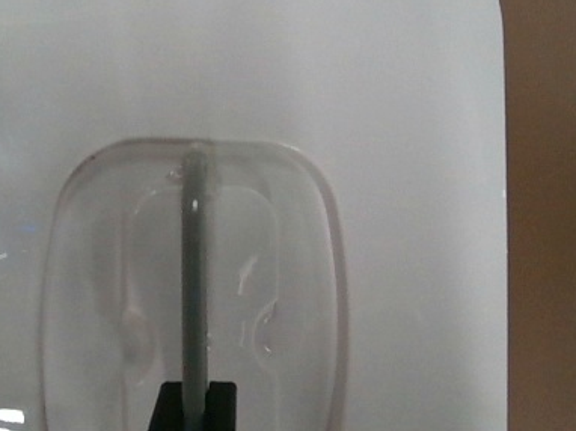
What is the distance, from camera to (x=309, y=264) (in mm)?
238

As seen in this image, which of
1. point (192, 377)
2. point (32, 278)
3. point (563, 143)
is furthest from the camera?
point (563, 143)

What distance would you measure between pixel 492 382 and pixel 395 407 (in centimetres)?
4.6

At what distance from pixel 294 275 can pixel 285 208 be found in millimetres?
27

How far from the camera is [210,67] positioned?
22.1 cm

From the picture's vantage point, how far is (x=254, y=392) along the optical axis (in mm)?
229

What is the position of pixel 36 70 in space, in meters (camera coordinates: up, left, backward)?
(0.052, 0.090, -0.200)

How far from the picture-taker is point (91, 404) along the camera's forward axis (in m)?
0.207

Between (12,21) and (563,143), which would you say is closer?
(12,21)

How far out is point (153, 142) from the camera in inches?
8.46

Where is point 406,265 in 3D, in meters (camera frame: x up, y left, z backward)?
(-0.021, -0.048, -0.249)

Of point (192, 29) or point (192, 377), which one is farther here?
point (192, 29)

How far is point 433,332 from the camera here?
0.253 metres

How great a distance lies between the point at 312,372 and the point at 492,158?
4.61 inches

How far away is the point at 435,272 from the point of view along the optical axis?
0.828ft

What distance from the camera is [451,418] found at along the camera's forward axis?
254mm

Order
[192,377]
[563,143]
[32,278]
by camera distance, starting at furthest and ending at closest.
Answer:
[563,143], [32,278], [192,377]

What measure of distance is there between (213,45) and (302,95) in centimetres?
4.0

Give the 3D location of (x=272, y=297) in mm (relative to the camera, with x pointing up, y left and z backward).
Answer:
(-32, 7, -233)

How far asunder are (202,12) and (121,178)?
0.231 ft

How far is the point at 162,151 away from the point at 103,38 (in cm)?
4.7

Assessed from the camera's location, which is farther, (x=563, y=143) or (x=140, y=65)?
(x=563, y=143)

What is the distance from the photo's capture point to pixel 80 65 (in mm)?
205
